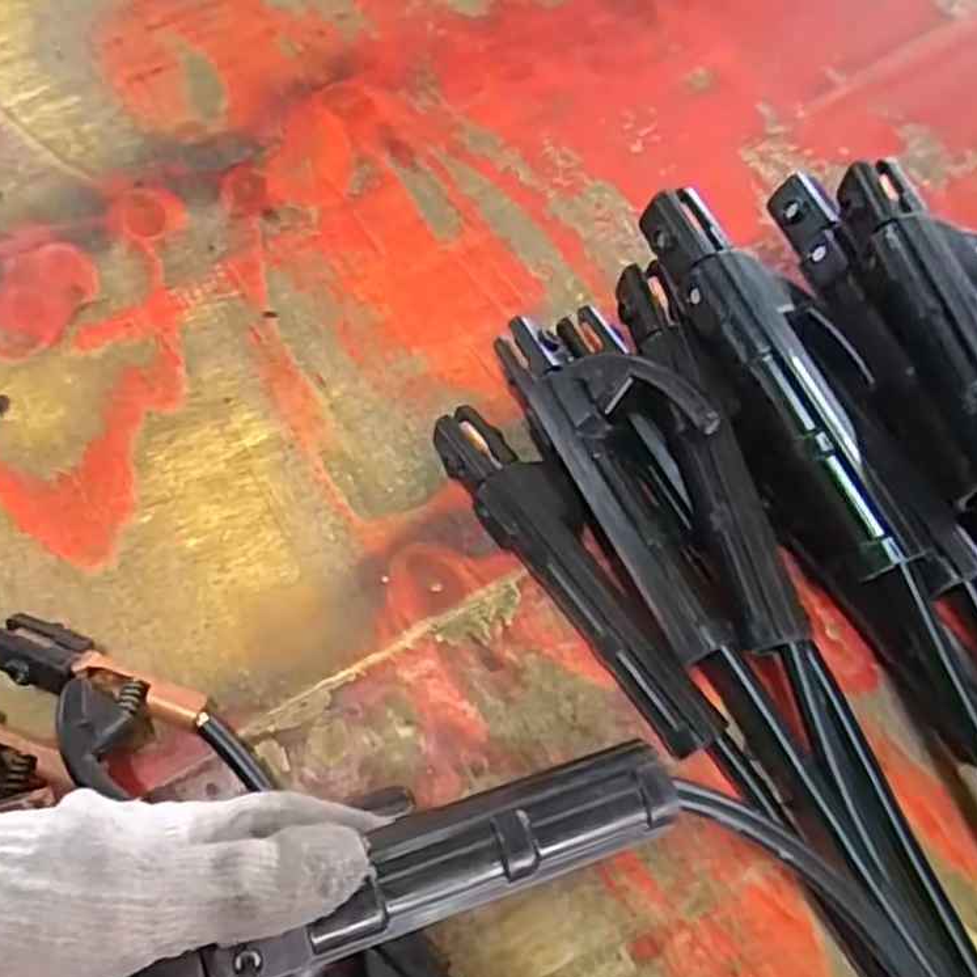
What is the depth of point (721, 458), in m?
0.342
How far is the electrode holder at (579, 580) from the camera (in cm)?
38.0
